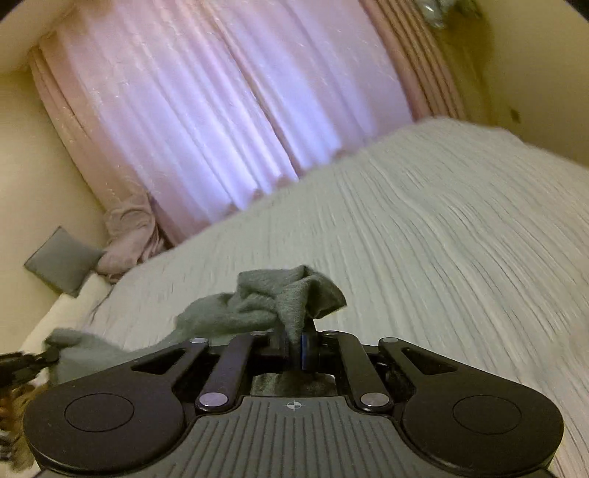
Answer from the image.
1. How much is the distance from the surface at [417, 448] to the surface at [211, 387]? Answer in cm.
5.0
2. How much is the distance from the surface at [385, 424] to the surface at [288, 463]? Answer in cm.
2.3
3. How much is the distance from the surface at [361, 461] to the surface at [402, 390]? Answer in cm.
3.1
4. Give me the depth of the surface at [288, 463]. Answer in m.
0.037
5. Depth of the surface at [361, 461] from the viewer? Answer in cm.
3.7
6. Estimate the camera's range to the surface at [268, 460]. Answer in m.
0.038
